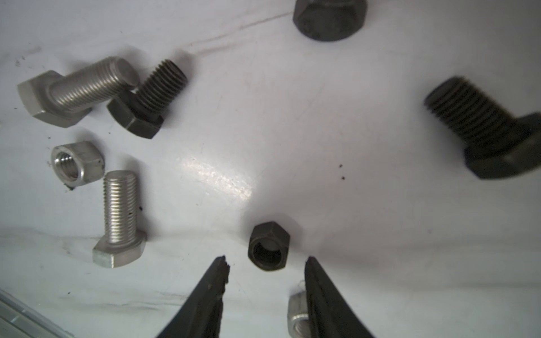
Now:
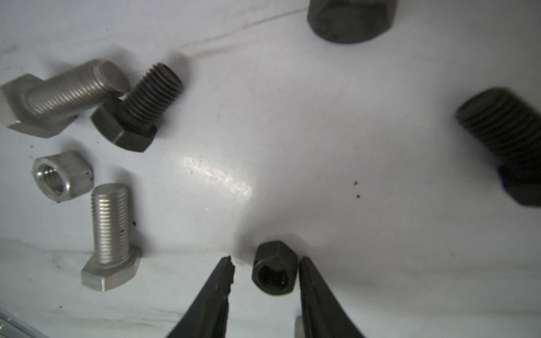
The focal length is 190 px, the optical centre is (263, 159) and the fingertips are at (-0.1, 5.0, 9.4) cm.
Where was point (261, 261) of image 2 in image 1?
[256, 238]
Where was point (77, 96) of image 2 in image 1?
[95, 89]
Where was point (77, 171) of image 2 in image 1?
[91, 159]
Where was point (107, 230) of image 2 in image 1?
[116, 212]
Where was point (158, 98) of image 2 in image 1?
[166, 90]
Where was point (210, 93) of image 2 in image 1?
[211, 86]
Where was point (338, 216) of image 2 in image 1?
[326, 197]
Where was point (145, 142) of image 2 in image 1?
[153, 130]
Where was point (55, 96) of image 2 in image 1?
[76, 89]
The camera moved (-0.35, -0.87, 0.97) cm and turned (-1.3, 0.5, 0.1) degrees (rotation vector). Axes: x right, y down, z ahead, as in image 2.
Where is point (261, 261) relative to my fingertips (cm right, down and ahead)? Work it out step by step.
Match in image 1: (256, 238)
Lens distortion: small
Corrected for the turn = (256, 238) rotated by (1.3, -0.5, -0.1) degrees = (255, 233)
Parallax in y = 233 − 261 = -28 px
Pixels from centre = 233 − 159 = 74 px
Depth = (focal length × move down − pixels from centre × move ahead) ÷ parallax = (190 × (-0.87) − 74 × 0.97) ÷ (-28) = (-165.3 − 71.78) ÷ (-28) = -237.08 ÷ (-28) = 8.5 cm
Right of the camera ≈ -0.1 cm
Down from the camera ≈ 4.3 cm
From the fingertips = (right, down, depth) − fingertips = (-0.1, 4.3, 8.5) − (-0.1, 5.0, 9.4) = (0.0, -0.7, -0.9) cm
Between the fingers? maybe
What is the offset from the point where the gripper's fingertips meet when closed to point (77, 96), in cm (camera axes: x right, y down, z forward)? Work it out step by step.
Match in image 1: (95, 89)
Lens distortion: small
Corrected for the turn = (95, 89) rotated by (1.3, -0.5, -0.1) degrees = (90, 84)
Parallax in x = 90 − 77 = 13 px
Pixels from centre = 90 − 263 = -173 px
Depth = (focal length × move right − pixels from centre × move ahead) ÷ parallax = (190 × (-0.35) − (-173) × 0.97) ÷ 13 = (-66.5 − (-167.81)) ÷ 13 = 101.31 ÷ 13 = 7.8 cm
Right of the camera ≈ -7.7 cm
Down from the camera ≈ -2.4 cm
From the fingertips = (right, down, depth) − fingertips = (-7.7, -2.4, 7.8) − (-0.1, 5.0, 9.4) = (-7.6, -7.4, -1.6) cm
Between the fingers? no
